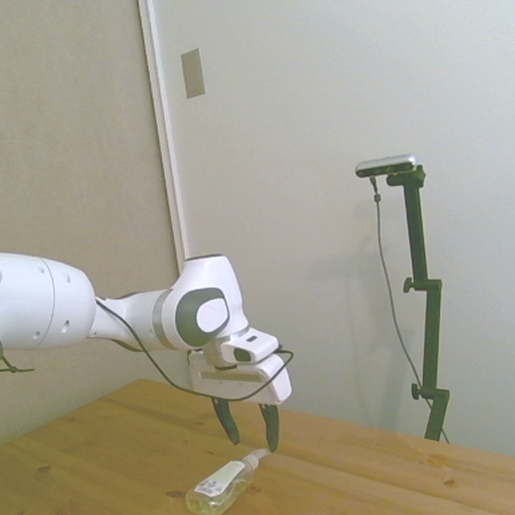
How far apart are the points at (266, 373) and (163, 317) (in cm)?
18.6
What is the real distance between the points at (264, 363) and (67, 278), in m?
0.353
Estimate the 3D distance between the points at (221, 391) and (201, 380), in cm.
4.7
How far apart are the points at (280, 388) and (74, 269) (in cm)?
37.9
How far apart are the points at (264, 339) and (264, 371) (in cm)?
5.7
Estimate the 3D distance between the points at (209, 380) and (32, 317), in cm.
42.4
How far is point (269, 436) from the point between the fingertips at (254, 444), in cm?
5.8
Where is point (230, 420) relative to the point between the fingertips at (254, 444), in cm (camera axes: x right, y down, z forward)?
-4.2, -4.0, 1.5
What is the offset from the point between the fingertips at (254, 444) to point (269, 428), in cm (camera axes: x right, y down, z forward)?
2.1, -3.9, -5.4
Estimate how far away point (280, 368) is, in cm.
84.3
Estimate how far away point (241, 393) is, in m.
0.891
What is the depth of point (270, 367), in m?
0.832
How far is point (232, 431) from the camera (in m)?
0.957
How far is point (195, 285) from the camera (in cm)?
79.7
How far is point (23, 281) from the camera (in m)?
0.559
